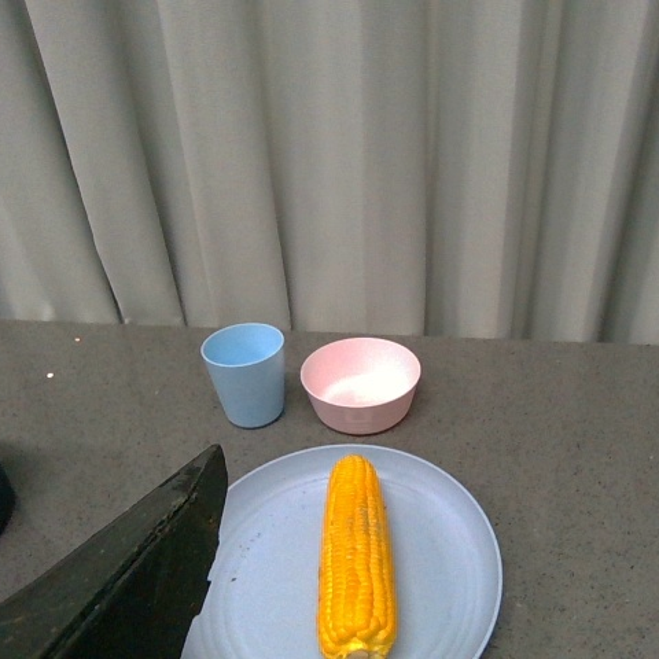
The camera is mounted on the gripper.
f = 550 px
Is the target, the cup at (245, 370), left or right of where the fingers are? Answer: left
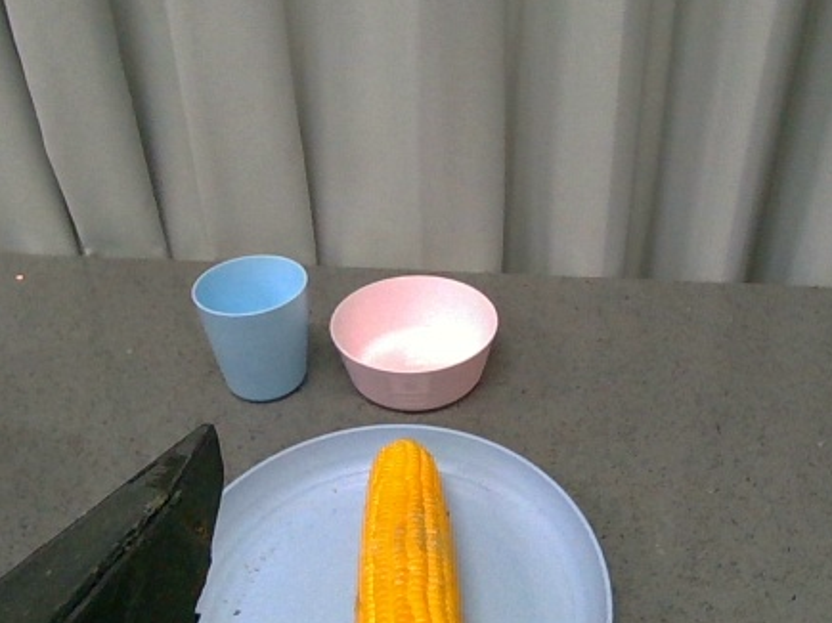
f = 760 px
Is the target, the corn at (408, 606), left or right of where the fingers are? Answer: left
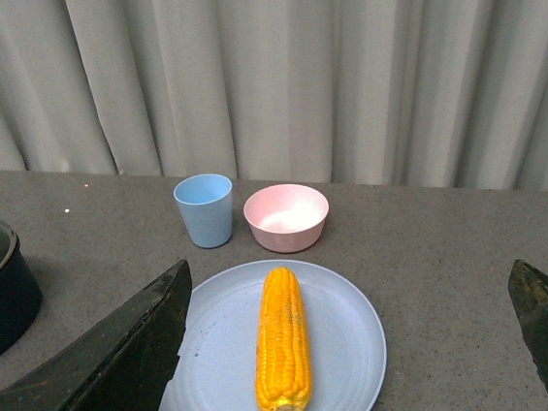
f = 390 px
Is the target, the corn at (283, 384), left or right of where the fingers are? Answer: left
